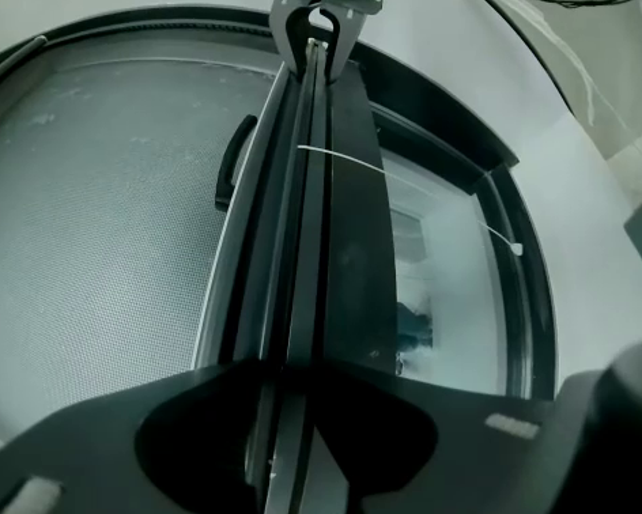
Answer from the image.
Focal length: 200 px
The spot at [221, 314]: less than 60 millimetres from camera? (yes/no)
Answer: No
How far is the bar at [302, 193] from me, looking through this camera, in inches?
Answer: Estimated at 5.0 inches.
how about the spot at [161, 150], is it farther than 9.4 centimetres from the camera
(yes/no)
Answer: Yes
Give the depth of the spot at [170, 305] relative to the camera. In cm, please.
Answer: 15.1 centimetres.
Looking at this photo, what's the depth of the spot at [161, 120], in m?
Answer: Somewhere near 0.212 metres.
